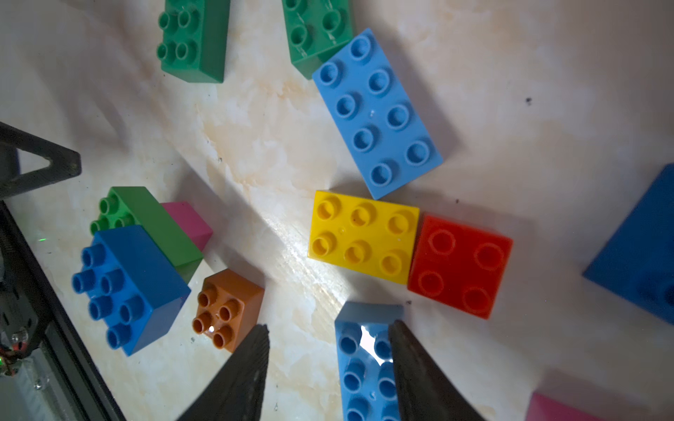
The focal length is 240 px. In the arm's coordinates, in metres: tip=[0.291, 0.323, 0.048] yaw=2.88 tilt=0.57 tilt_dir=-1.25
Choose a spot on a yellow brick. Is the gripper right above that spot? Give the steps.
Yellow brick: at (363, 236)
Spot straight below the gripper: (345, 316)
Gap right in the image ≈ 0.010 m
Gap up in the image ≈ 0.038 m
Image right, in the arm's axes = (cos(yaw), sin(yaw)) = (cos(2.88), sin(2.88)) = (-0.966, 0.259)
Image up, in the arm's axes = (-sin(yaw), cos(yaw)) = (-0.259, -0.966)
Move = gap right · image right + gap up · image up = 0.010 · (-0.966, 0.259) + 0.038 · (-0.259, -0.966) = (-0.020, -0.034) m
New position = tip + move = (0.291, 0.323) + (-0.020, -0.034) = (0.271, 0.289) m
Distance to move = √((-0.020)² + (-0.034)²) = 0.039 m
Lined up (within 0.02 m)? 0.039 ≥ 0.02, so no
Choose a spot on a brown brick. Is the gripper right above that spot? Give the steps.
Brown brick: at (228, 308)
Spot straight below the gripper: (345, 316)
Gap right in the image ≈ -0.065 m
Gap up in the image ≈ -0.003 m
Image right, in the arm's axes = (cos(yaw), sin(yaw)) = (cos(2.88), sin(2.88)) = (-0.966, 0.259)
Image up, in the arm's axes = (-sin(yaw), cos(yaw)) = (-0.259, -0.966)
Move = gap right · image right + gap up · image up = -0.065 · (-0.966, 0.259) + (-0.003) · (-0.259, -0.966) = (0.064, -0.014) m
New position = tip + move = (0.291, 0.323) + (0.064, -0.014) = (0.355, 0.309) m
Distance to move = √(0.064² + (-0.014)²) = 0.066 m
Lined up (within 0.02 m)? 0.066 ≥ 0.02, so no
